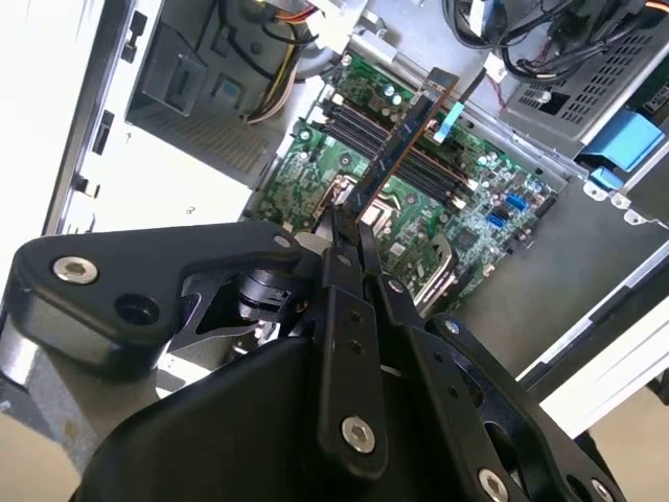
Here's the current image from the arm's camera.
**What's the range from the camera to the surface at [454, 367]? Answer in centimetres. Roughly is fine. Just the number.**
9

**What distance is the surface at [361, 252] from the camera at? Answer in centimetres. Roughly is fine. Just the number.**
14

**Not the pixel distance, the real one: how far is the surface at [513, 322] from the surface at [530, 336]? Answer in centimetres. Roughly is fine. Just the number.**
3

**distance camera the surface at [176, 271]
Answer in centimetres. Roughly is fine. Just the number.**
8

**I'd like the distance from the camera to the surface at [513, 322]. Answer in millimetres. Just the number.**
374

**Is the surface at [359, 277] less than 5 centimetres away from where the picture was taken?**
No.

